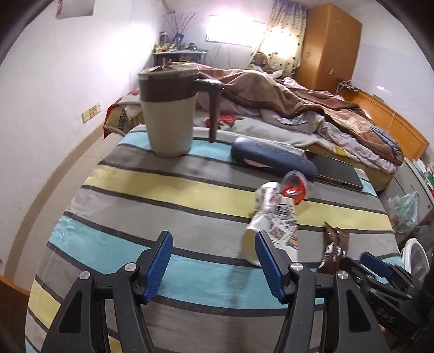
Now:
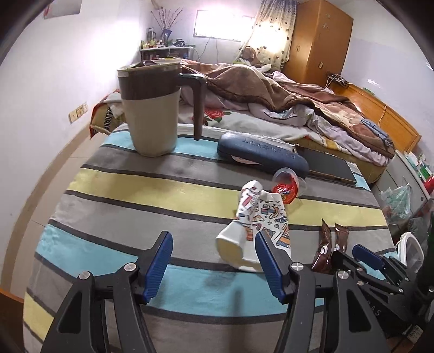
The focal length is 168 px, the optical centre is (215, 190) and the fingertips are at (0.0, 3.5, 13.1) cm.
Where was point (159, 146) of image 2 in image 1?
[175, 147]
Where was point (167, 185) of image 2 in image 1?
[182, 184]
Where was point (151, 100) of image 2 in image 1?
[169, 103]
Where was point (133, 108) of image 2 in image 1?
[152, 110]
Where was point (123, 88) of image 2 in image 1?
[142, 90]
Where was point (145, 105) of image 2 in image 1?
[163, 108]
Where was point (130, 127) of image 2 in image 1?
[148, 128]
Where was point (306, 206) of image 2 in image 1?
[313, 208]
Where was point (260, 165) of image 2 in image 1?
[270, 168]
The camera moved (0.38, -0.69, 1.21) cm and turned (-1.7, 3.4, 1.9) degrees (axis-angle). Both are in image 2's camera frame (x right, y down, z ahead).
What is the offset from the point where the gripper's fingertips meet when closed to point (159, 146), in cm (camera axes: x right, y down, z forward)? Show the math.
In image 1: (175, 147)
Lens distortion: small
Without the rotation = (175, 147) rotated by (1.7, -3.4, -1.9) degrees = (162, 142)
Shift in y = 142 - 146 = -4 px, too small to triangulate
Depth ≈ 22.3 cm
Right of the camera ≈ -8.0 cm
Down from the camera ≈ -6.3 cm
Offset = (right, down, depth) - fingertips = (-8.0, -6.3, 22.3) - (0.0, 3.5, 13.1) = (-8.0, -9.8, 9.2) cm
Between the fingers? no
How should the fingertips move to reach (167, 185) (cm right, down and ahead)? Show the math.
In image 1: (182, 184)
Lens distortion: small
Without the rotation = (182, 184) rotated by (1.7, -3.4, -1.9) degrees = (171, 180)
Shift in y = 180 - 185 = -5 px, too small to triangulate
Depth ≈ 20.0 cm
Right of the camera ≈ -5.9 cm
Down from the camera ≈ -0.6 cm
Offset = (right, down, depth) - fingertips = (-5.9, -0.6, 20.0) - (0.0, 3.5, 13.1) = (-5.9, -4.1, 6.9) cm
Between the fingers? no
